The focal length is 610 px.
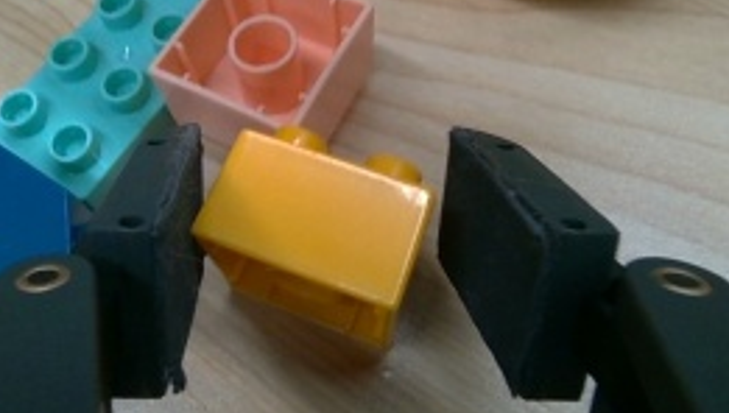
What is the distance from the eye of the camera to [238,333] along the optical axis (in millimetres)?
113

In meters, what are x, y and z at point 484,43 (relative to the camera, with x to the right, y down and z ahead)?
(0.026, -0.036, 0.138)

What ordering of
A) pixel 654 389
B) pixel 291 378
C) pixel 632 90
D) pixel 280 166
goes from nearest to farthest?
1. pixel 654 389
2. pixel 280 166
3. pixel 291 378
4. pixel 632 90

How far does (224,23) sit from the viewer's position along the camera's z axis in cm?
11.9

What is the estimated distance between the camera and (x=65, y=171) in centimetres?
11.4

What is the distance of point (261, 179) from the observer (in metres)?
0.082

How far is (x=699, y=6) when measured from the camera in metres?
0.140

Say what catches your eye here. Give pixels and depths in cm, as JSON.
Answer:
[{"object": "glossy yellow brick", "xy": [317, 235], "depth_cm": 8.0}]

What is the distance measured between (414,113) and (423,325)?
0.146ft

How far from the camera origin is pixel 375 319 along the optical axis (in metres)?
0.085

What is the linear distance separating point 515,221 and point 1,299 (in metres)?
0.059

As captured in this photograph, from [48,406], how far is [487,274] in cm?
5.7

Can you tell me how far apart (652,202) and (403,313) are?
5.2cm

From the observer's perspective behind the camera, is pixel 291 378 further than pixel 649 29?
No

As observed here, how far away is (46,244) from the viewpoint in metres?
0.087

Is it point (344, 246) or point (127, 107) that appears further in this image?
point (127, 107)

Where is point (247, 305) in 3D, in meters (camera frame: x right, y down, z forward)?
(-0.022, 0.019, 0.115)

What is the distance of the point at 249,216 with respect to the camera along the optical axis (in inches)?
3.17
